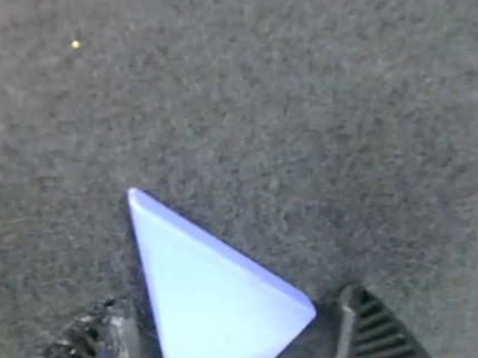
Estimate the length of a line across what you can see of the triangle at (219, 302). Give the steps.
Actual span ≈ 3.5 cm
Endpoints: (154, 318), (291, 285)
Span in the image = sqrt((291 - 154)^2 + (318 - 285)^2) = 141 px
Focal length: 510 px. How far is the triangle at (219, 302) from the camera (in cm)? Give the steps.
Depth = focal length * actual span / span in the image = 510 * 3.5 / 141 = 12.7 cm
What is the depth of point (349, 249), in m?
0.13
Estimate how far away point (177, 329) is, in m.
0.12
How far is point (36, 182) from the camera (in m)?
0.11
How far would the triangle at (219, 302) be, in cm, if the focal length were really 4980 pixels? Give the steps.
Depth = focal length * actual span / span in the image = 4980 * 3.5 / 141 = 123.6 cm
